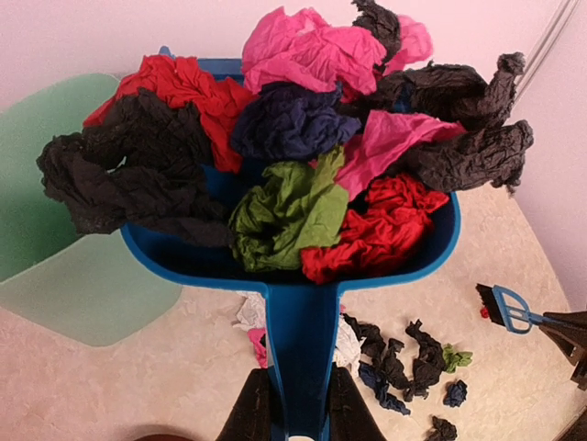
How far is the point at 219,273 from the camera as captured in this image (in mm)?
110

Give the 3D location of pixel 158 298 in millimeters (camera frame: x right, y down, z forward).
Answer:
(-161, 91, 354)

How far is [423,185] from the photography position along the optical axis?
11.2cm

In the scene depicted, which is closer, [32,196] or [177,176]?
[177,176]

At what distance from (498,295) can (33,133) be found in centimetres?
60.4

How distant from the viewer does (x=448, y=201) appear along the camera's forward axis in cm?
11.4

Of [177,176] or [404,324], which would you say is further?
[404,324]

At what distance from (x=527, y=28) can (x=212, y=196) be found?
77.8 centimetres

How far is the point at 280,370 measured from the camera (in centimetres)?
8.3

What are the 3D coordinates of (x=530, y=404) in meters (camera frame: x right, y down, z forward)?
(0.422, 0.327, 0.404)

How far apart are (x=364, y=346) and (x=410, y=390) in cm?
9.5

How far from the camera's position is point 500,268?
1.813 feet

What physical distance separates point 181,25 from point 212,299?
1.265ft

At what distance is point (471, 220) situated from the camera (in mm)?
607

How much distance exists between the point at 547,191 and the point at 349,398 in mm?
844

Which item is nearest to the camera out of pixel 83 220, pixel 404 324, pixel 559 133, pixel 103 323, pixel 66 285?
pixel 83 220

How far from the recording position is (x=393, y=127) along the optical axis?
0.103 metres

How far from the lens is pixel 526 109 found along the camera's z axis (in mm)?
653

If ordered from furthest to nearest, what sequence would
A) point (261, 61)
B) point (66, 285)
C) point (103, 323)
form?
point (103, 323), point (66, 285), point (261, 61)

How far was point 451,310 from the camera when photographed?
0.488m

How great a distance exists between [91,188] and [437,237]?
119 millimetres

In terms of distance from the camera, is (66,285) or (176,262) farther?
(66,285)

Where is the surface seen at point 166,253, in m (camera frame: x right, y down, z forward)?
(-0.045, 0.011, 0.108)
